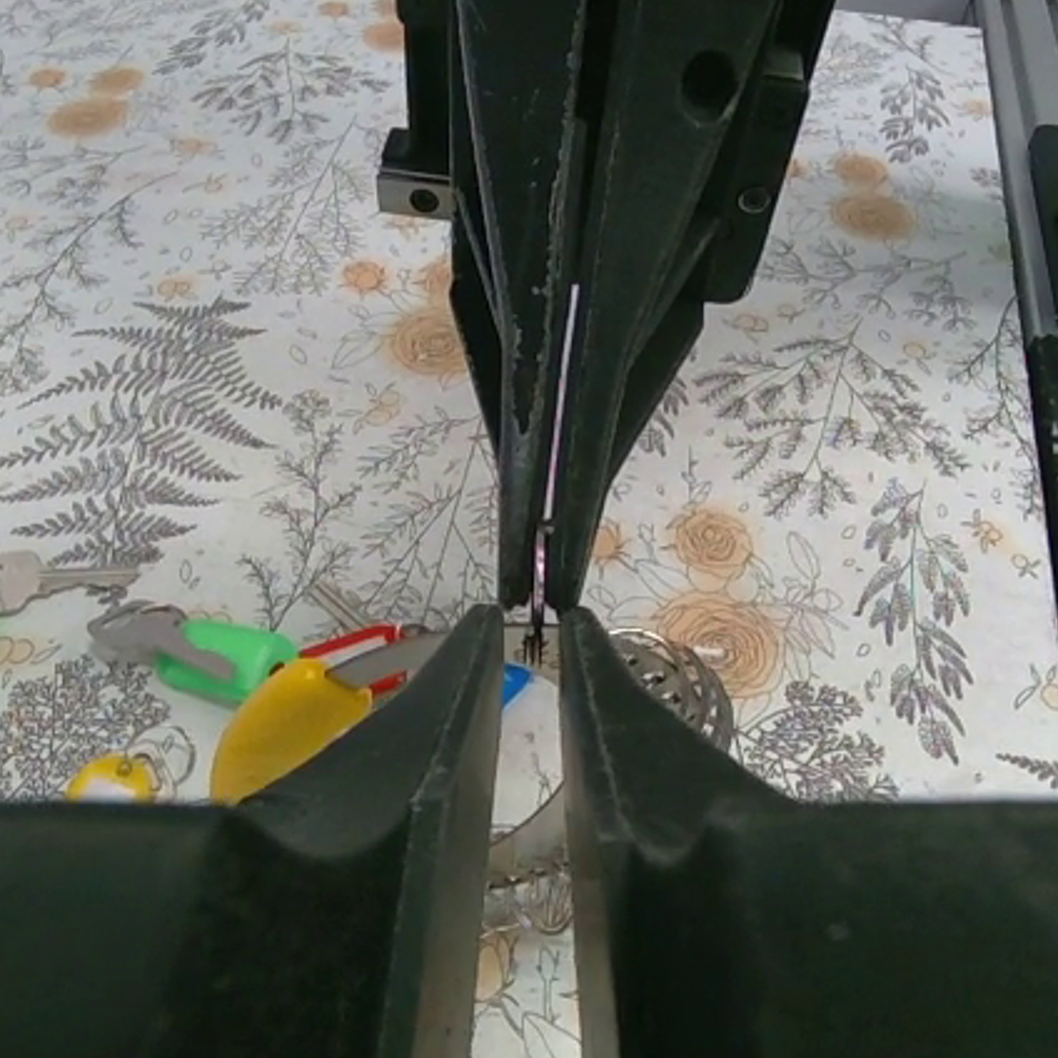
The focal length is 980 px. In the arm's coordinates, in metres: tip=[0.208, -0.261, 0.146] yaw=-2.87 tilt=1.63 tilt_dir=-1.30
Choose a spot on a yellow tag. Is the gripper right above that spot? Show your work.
Yellow tag: at (113, 777)
Where the gripper would land: (525, 934)
Offset right in the image ≈ -0.114 m
Offset up in the image ≈ 0.039 m
Image right, in the arm's axes = (cos(yaw), sin(yaw)) = (cos(-2.87), sin(-2.87)) = (-0.963, -0.268)
Image up, in the arm's axes = (-sin(yaw), cos(yaw)) = (0.268, -0.963)
Move = offset right × image right + offset up × image up = -0.114 × (-0.963, -0.268) + 0.039 × (0.268, -0.963) = (0.120, -0.007) m
Goal = tip + move = (0.208, -0.261) + (0.120, -0.007) = (0.328, -0.268) m
Distance to move = √(0.120² + (-0.007)²) = 0.120 m
Lined up (within 0.02 m)? 0.120 ≥ 0.02, so no
